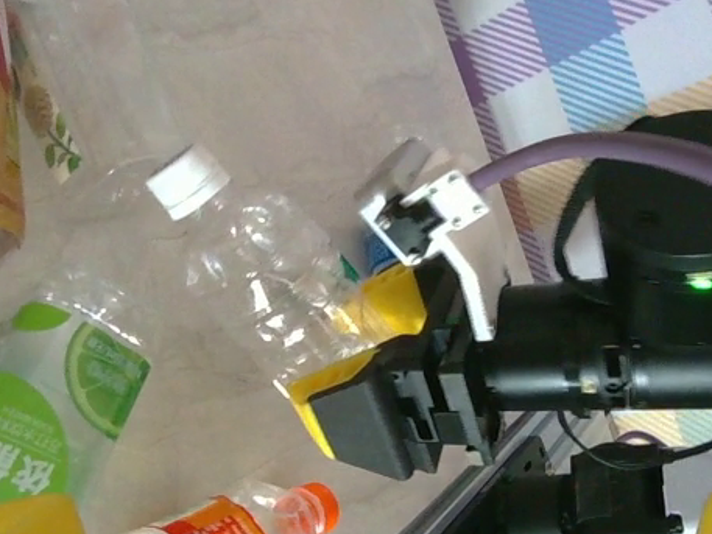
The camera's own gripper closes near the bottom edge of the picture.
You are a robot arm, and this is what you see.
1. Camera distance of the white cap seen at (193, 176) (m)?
0.256
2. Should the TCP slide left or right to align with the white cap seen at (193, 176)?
left
